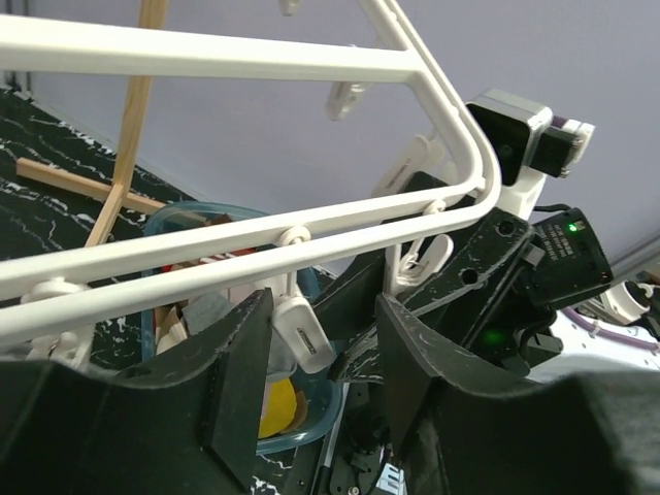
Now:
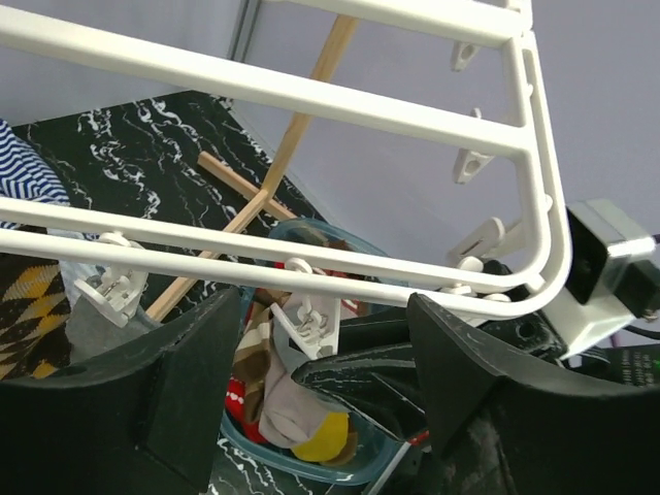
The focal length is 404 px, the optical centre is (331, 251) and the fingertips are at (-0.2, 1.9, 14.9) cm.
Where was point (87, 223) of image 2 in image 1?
[6, 280]
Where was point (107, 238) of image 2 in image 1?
[49, 290]
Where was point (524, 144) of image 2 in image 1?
[415, 66]
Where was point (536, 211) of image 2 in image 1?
[453, 123]
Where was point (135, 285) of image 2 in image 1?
[82, 338]
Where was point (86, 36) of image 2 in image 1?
out of view
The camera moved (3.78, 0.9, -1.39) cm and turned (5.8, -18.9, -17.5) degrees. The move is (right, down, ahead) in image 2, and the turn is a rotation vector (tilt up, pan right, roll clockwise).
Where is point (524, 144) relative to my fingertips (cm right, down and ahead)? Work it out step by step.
Match in image 1: (415, 66)
Lens distortion: small
Corrected for the turn = (415, 66) rotated by (-5.8, 18.9, 17.5) degrees = (617, 147)
Disparity in x = 617 - 524 = 93 px
Pixels from centre = 617 - 331 = 286 px
Depth = (focal length * move right - pixels from centre * move ahead) / disparity = (404 * 3.78 - 286 * (-1.39)) / 93 = (1527.12 - (-397.54)) / 93 = 1924.66 / 93 = 20.7 cm
Right of the camera = (x - centre x) * depth / focal length = (524 - 331) * 20.7 / 404 = 9.9 cm
Down from the camera = (y - centre y) * depth / focal length = (144 - 251) * 20.7 / 404 = -5.5 cm
From the fingertips = (right, down, depth) - fingertips = (9.9, -5.5, 20.7) - (-0.2, 1.9, 14.9) = (10.1, -7.4, 5.8) cm
Is that point where the fingertips would close? no
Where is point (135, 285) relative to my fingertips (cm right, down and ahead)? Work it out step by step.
Match in image 1: (82, 338)
Lens distortion: small
Corrected for the turn = (82, 338) rotated by (-5.8, 18.9, 17.5) degrees = (218, 315)
Disparity in x = 218 - 135 = 83 px
Pixels from centre = 218 - 331 = -113 px
Depth = (focal length * move right - pixels from centre * move ahead) / disparity = (404 * 3.78 - (-113) * (-1.39)) / 83 = (1527.12 - 157.07) / 83 = 1370.05 / 83 = 16.5 cm
Right of the camera = (x - centre x) * depth / focal length = (135 - 331) * 16.5 / 404 = -8.0 cm
Down from the camera = (y - centre y) * depth / focal length = (285 - 251) * 16.5 / 404 = 1.4 cm
From the fingertips = (right, down, depth) - fingertips = (-8.0, 1.4, 16.5) - (-0.2, 1.9, 14.9) = (-7.8, -0.5, 1.6) cm
Is that point where the fingertips would close? no
